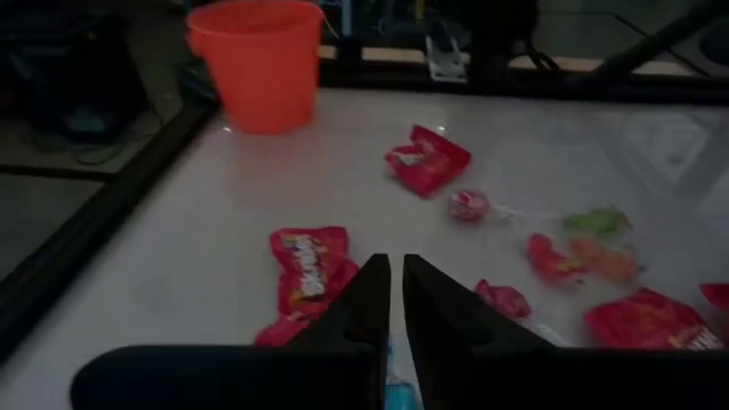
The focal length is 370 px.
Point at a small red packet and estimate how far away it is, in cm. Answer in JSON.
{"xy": [426, 163], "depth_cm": 36.7}
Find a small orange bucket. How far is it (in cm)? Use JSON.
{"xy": [254, 38], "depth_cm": 36.1}
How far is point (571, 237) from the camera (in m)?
0.31
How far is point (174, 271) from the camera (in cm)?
28.3
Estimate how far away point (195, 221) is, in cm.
32.6
